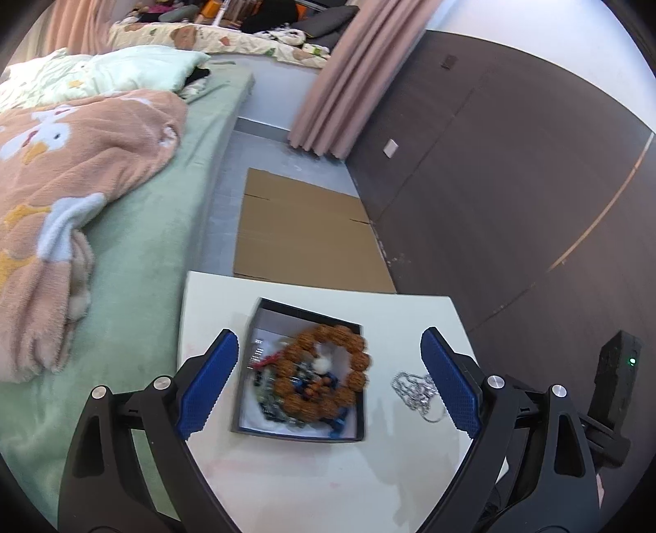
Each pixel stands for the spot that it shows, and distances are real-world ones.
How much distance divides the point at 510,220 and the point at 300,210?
2.921ft

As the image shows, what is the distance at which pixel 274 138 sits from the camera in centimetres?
153.2

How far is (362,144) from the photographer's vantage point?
1557mm

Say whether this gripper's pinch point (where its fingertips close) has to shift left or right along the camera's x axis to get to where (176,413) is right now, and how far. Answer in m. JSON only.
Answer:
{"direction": "left", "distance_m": 0.046}

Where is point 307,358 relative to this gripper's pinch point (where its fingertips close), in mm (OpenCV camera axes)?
(-19, 54, 94)

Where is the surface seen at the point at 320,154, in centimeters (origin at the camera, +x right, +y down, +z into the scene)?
(-4.9, -71.4, 154.2)

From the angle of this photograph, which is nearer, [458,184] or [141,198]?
[141,198]

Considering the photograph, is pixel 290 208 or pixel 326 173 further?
pixel 326 173

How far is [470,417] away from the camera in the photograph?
0.198ft

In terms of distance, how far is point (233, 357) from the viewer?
0.102 metres

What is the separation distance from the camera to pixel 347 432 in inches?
7.39

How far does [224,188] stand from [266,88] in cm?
77.7

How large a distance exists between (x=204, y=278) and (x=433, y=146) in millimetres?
1096

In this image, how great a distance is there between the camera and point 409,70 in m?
1.150

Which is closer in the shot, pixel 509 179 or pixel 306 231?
pixel 509 179

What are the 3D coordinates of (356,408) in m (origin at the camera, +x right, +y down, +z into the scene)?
(0.025, 0.127, 0.194)

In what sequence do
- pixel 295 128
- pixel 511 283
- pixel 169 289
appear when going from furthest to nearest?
pixel 295 128
pixel 511 283
pixel 169 289

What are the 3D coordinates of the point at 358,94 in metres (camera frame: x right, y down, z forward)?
(0.181, -1.026, 1.272)

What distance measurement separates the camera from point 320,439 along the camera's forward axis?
0.515 feet

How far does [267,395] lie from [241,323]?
0.269 feet

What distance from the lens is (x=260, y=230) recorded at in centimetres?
97.9

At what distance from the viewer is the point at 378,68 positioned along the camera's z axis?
115.4 cm

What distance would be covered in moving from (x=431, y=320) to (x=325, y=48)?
160.9 centimetres

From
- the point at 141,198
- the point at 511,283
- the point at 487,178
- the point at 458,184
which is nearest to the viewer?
the point at 141,198

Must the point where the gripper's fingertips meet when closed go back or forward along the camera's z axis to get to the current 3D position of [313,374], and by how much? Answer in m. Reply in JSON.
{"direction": "forward", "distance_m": 0.089}

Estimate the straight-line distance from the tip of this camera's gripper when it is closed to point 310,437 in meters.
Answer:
0.097

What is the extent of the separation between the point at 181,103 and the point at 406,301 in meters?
0.596
